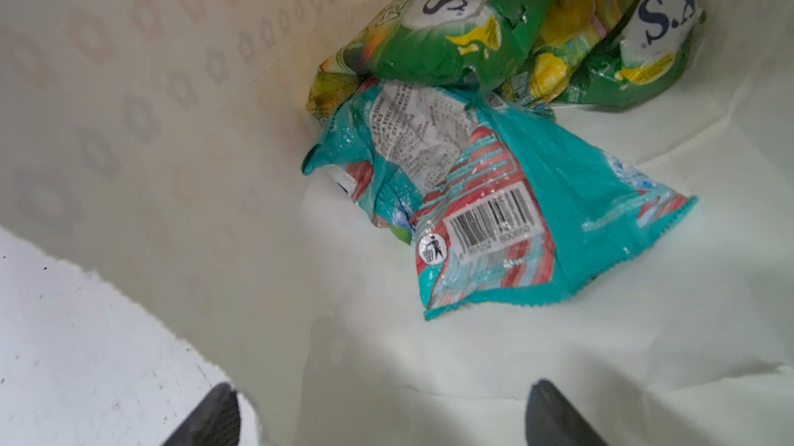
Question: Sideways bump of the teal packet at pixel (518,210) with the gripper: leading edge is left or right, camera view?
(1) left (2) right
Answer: 2

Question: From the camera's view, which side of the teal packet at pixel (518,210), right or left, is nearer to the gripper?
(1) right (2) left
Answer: 2

